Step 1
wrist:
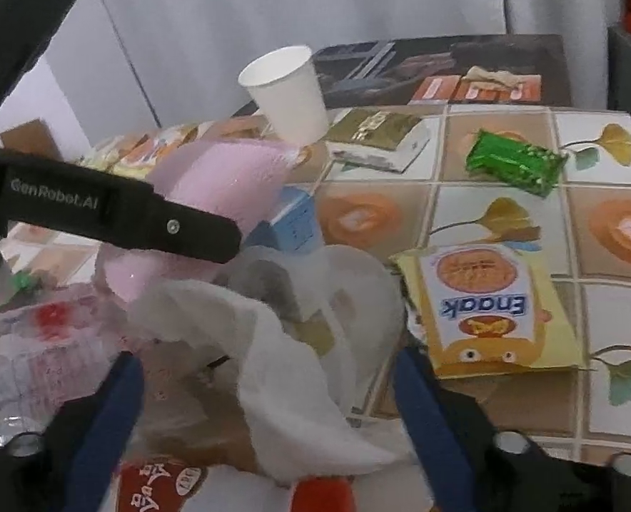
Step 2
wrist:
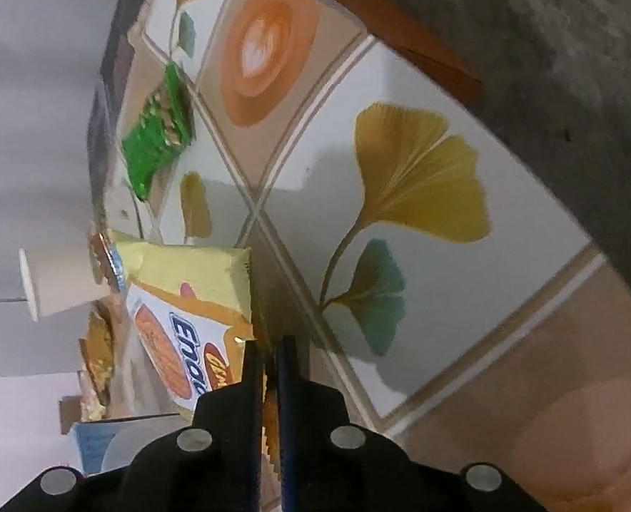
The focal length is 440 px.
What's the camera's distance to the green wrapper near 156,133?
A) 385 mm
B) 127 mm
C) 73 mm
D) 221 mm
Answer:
D
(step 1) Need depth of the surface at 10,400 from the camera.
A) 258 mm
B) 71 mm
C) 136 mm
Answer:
C
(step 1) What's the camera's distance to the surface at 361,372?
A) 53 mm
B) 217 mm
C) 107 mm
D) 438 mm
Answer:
B
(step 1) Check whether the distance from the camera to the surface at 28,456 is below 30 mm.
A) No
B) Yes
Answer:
A
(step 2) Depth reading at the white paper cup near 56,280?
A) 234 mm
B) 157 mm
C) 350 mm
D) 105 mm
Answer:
C
